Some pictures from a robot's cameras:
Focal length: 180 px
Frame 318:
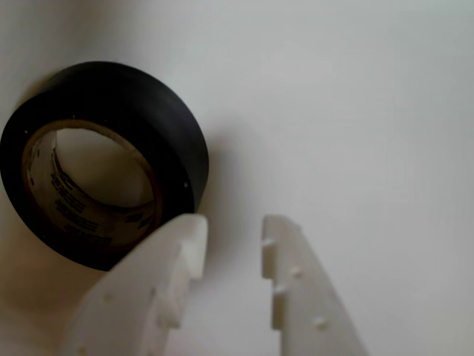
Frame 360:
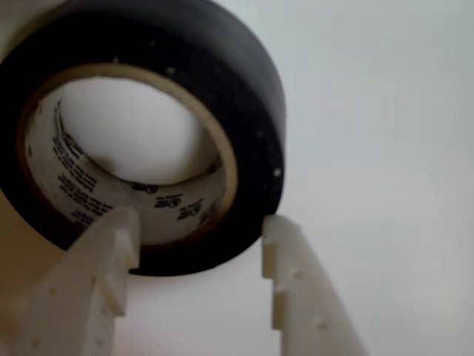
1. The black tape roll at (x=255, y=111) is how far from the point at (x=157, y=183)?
3.7 inches
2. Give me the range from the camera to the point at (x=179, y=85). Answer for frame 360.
2.9 inches
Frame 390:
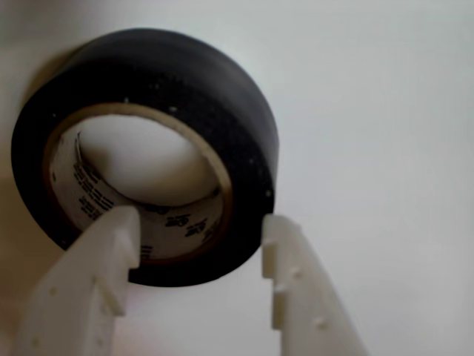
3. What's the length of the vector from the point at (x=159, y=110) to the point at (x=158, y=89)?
0.3 inches
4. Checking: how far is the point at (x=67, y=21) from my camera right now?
3.9 inches
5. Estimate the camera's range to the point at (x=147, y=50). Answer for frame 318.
4.0 inches
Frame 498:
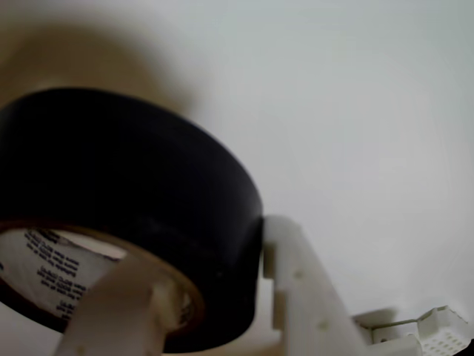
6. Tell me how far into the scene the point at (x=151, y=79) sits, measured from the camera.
4.7 inches
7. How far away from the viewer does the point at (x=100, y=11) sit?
3.8 inches
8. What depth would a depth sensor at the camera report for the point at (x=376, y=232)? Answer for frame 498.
7.2 inches
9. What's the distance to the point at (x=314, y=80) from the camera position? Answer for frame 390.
4.3 inches
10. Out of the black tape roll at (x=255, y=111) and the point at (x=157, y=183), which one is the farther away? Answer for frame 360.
the point at (x=157, y=183)
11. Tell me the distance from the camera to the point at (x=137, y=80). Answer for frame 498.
4.8 inches
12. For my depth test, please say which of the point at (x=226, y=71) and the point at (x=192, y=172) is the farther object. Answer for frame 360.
the point at (x=192, y=172)
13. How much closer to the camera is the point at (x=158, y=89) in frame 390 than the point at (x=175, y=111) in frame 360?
1.4 inches
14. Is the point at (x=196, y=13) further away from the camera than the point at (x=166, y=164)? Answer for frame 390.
no
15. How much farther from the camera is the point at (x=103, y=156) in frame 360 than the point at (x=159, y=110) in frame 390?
1.8 inches
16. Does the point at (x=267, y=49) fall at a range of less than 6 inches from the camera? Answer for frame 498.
yes
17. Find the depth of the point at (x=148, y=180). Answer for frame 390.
5.3 inches
